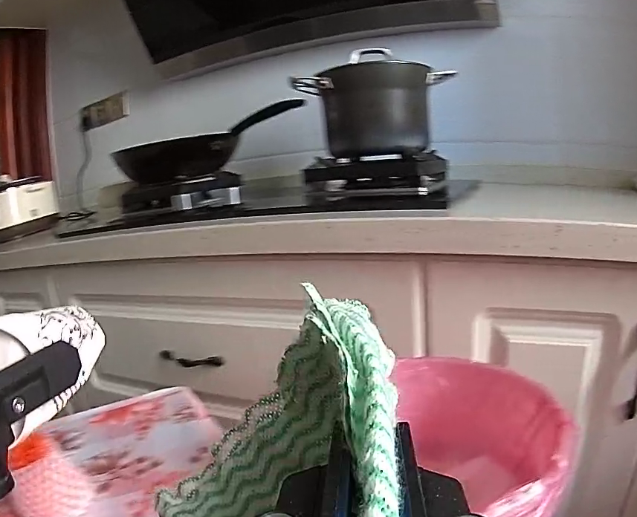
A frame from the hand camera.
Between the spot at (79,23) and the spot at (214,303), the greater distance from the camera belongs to the spot at (79,23).
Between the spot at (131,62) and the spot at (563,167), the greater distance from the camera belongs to the spot at (131,62).
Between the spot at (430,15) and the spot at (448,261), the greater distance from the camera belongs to the spot at (430,15).
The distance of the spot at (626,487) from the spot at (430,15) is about 95.8 cm.
